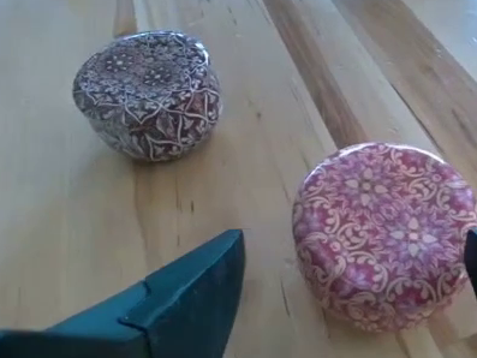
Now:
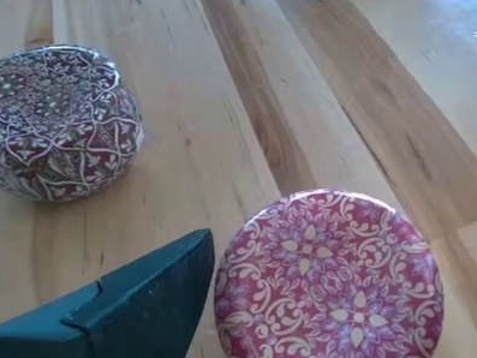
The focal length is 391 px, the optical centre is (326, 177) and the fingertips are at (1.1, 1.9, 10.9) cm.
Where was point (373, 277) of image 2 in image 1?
[423, 207]
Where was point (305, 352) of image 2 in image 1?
[372, 262]
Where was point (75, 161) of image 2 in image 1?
[174, 123]
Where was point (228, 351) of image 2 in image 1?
[309, 262]
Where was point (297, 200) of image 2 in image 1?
[354, 150]
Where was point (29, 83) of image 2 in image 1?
[136, 60]
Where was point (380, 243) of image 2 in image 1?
[426, 181]
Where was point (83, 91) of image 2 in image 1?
[181, 66]
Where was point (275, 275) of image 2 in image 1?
[342, 206]
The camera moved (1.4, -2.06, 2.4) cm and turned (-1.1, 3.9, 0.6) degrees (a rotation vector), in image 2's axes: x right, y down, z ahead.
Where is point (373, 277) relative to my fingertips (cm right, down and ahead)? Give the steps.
Match in image 1: (423, 207)
Lens distortion: small
Corrected for the turn = (423, 207) rotated by (1.1, -3.9, -0.6) degrees = (395, 198)
Disparity in y = 198 - 277 = -79 px
Pixels from centre = 198 - 177 = 21 px
Depth = (focal length * move down - pixels from centre * move ahead) / disparity = (391 * (-2.06) - 21 * 2.4) / (-79) = (-805.46 - 50.4) / (-79) = -855.86 / (-79) = 10.8 cm
Right of the camera = (x - centre x) * depth / focal length = (373 - 326) * 10.8 / 391 = 1.3 cm
Down from the camera = (y - centre y) * depth / focal length = (277 - 177) * 10.8 / 391 = 2.8 cm
Offset = (right, down, depth) - fingertips = (1.3, 2.8, 10.8) - (1.1, 1.9, 10.9) = (0.2, 0.9, -0.1) cm
Between the fingers? yes
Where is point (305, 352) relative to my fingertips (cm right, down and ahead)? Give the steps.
Match in image 1: (372, 262)
Lens distortion: small
Corrected for the turn = (372, 262) rotated by (1.1, -3.9, -0.6) degrees = (346, 253)
Disparity in y = 253 - 352 = -99 px
Pixels from centre = 253 - 177 = 76 px
Depth = (focal length * move down - pixels from centre * move ahead) / disparity = (391 * (-2.06) - 76 * 2.4) / (-99) = (-805.46 - 182.4) / (-99) = -987.86 / (-99) = 10.0 cm
Right of the camera = (x - centre x) * depth / focal length = (305 - 326) * 10.0 / 391 = -0.5 cm
Down from the camera = (y - centre y) * depth / focal length = (352 - 177) * 10.0 / 391 = 4.5 cm
Offset = (right, down, depth) - fingertips = (-0.5, 4.5, 10.0) - (1.1, 1.9, 10.9) = (-1.6, 2.6, -0.9) cm
Between the fingers? no
